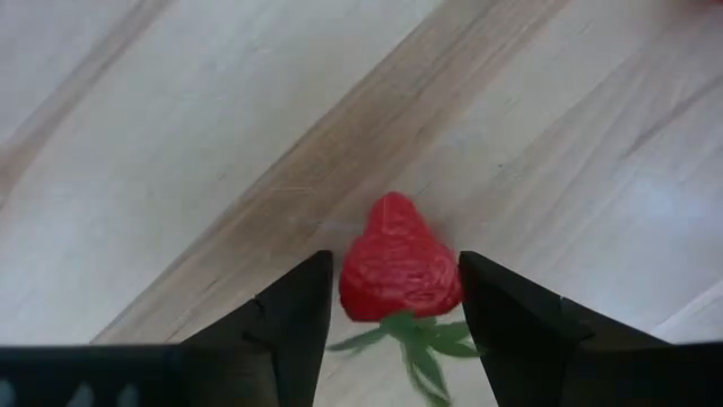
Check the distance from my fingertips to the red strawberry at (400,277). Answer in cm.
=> 3.3 centimeters
